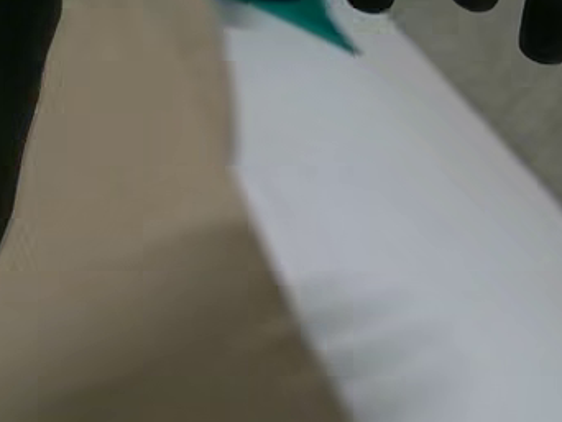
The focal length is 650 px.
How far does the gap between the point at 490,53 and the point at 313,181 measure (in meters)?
0.363

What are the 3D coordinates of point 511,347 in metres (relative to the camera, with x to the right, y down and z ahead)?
(0.154, 0.091, 0.415)

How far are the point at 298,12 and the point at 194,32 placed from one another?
203 millimetres

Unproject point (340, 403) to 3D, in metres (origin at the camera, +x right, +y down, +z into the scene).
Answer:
(0.027, 0.087, 0.287)

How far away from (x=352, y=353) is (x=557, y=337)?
22.3 centimetres

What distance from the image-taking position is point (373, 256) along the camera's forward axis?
0.399 m

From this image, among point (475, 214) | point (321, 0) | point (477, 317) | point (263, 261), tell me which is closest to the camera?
point (263, 261)

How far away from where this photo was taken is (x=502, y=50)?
2.215 feet

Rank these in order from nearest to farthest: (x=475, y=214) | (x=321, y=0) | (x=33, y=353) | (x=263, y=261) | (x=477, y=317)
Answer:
(x=33, y=353)
(x=263, y=261)
(x=477, y=317)
(x=475, y=214)
(x=321, y=0)

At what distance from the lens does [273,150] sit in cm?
42.4

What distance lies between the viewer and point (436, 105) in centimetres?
68.0

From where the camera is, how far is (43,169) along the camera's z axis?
0.946 ft

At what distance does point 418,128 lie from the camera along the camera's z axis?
0.603 m

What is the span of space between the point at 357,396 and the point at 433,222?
0.212 metres

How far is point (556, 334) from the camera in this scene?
46.6 cm

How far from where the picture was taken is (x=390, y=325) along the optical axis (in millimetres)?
357

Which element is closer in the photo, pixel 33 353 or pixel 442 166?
pixel 33 353

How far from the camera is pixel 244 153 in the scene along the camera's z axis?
39.9cm

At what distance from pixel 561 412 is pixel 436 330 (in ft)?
0.339

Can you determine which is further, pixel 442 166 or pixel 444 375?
pixel 442 166

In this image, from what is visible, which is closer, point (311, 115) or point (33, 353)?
point (33, 353)

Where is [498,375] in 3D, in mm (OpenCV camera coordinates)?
(134, 101, 383)

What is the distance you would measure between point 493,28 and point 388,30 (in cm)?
13.0
